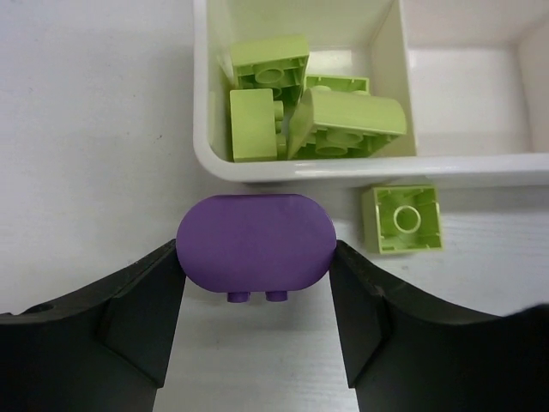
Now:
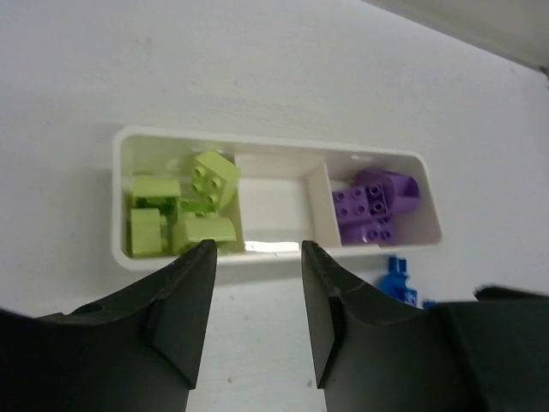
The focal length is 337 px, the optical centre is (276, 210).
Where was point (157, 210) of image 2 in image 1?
[269, 92]
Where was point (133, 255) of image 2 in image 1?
[234, 159]
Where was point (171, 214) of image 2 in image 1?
[292, 102]
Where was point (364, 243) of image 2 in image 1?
out of view
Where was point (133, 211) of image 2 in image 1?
[232, 95]
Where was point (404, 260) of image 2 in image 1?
out of view
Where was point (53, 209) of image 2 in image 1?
[137, 103]
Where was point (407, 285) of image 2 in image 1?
out of view
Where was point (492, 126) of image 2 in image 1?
out of view
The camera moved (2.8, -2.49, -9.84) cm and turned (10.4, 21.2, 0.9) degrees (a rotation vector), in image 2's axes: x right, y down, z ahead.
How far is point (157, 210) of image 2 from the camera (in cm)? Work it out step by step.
Match in image 1: (269, 92)
Lens distortion: small
Without the rotation = (269, 92) rotated by (-10.4, -21.2, -0.9) degrees = (139, 152)
Shift in y = 152 - 210 = -58 px
Pixels from centre = 152 - 210 = -58 px
Depth = (focal length × move down - pixels from centre × move ahead) / shift = (337 × (-2.49) - (-58) × (-9.84)) / (-58) = (-839.13 - 570.72) / (-58) = -1409.85 / (-58) = 24.3 cm
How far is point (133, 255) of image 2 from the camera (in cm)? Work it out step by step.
Match in image 1: (234, 159)
Lens distortion: small
Without the rotation = (234, 159) rotated by (-10.4, -21.2, -0.9) degrees = (95, 221)
Shift in x = 95 - 133 = -38 px
Pixels from centre = 95 - 276 = -181 px
Depth = (focal length × move right - pixels from centre × move ahead) / shift = (337 × 2.8 - (-181) × (-9.84)) / (-38) = (943.6 - 1781.04) / (-38) = -837.44 / (-38) = 22.0 cm
